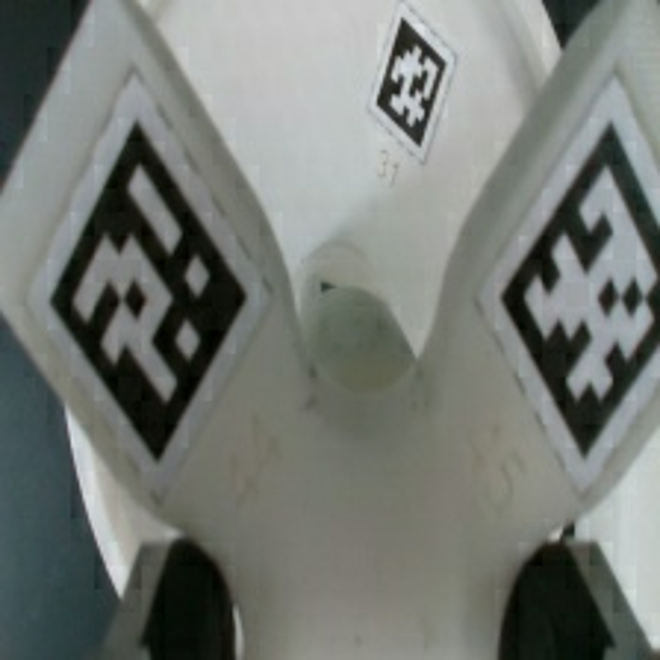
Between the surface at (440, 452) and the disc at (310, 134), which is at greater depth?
disc at (310, 134)
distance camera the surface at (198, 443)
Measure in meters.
0.067
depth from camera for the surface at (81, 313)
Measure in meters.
0.062
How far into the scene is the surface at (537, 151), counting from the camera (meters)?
0.061
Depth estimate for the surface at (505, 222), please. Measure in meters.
0.062
